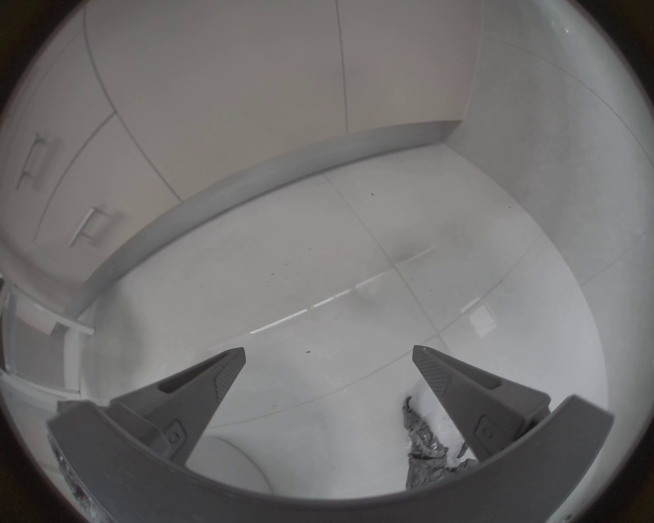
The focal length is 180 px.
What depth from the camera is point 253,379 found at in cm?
22.7

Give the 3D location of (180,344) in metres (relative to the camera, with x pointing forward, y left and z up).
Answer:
(0.258, 0.281, -0.158)

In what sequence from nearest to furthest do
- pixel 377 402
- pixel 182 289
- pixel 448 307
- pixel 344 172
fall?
pixel 377 402 < pixel 448 307 < pixel 182 289 < pixel 344 172

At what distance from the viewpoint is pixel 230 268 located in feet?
1.07

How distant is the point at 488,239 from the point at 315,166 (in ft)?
1.46

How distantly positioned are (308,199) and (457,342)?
40.7 centimetres

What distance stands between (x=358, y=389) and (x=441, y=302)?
0.19m

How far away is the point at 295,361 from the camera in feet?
0.78

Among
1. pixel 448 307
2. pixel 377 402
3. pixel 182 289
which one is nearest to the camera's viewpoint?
pixel 377 402

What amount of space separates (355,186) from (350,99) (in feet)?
0.63

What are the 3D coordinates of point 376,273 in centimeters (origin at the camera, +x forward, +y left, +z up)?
(29.0, -8.4, -2.0)

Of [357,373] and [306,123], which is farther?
[306,123]

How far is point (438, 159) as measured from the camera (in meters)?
0.45

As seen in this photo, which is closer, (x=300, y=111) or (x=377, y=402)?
(x=377, y=402)

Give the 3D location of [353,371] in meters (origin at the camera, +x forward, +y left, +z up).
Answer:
(0.223, -0.037, -0.155)

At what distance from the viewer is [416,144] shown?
1.569 feet

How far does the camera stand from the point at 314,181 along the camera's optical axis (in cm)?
42.9

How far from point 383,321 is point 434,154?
0.55 m

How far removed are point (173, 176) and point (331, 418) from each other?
0.48 meters

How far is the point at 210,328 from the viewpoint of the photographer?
270 mm

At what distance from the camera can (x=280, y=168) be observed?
1.262 ft

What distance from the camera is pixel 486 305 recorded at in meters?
0.24

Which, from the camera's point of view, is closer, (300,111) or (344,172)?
(300,111)
